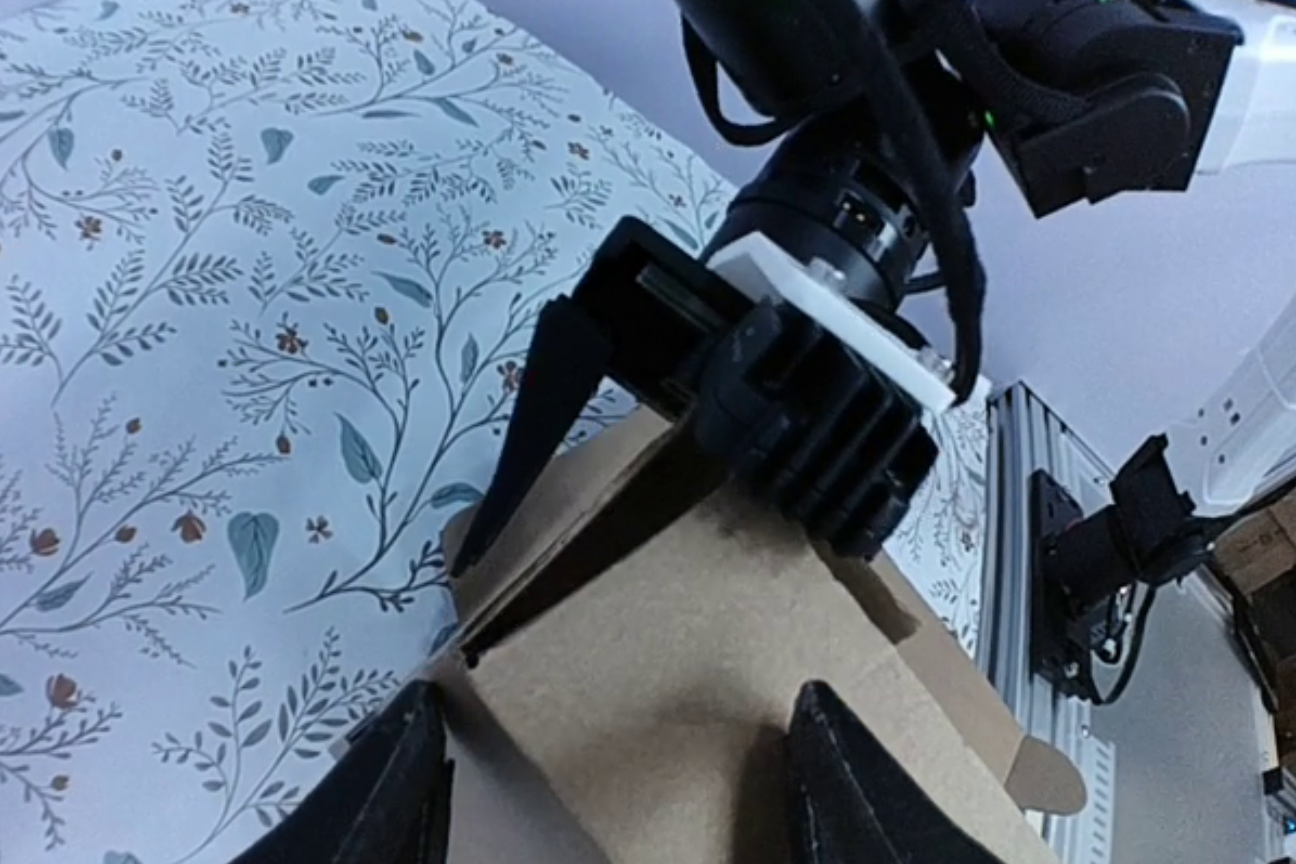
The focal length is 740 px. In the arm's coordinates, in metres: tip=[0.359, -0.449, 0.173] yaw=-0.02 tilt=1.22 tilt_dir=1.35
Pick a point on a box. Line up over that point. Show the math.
Box: at (625, 722)
Going straight down, the gripper lands at: (618, 723)
Gap right in the picture ~ -0.003 m
Gap up in the picture ~ -0.002 m
Picture right, in the arm's axes = (cos(yaw), sin(yaw)) = (cos(-0.02), sin(-0.02)) = (1.000, -0.020)
Picture up, in the arm's axes = (-sin(yaw), cos(yaw)) = (0.020, 1.000)
Move = gap right * picture right + gap up * picture up = -0.003 * (1.000, -0.020) + (-0.002) * (0.020, 1.000) = (-0.003, -0.002) m
Target = tip + move = (0.359, -0.449) + (-0.003, -0.002) = (0.356, -0.451) m
Length of the move = sqrt((-0.003)**2 + (-0.002)**2) = 0.004 m
Lined up before the move (within 0.02 m)? 0.004 < 0.02, so yes
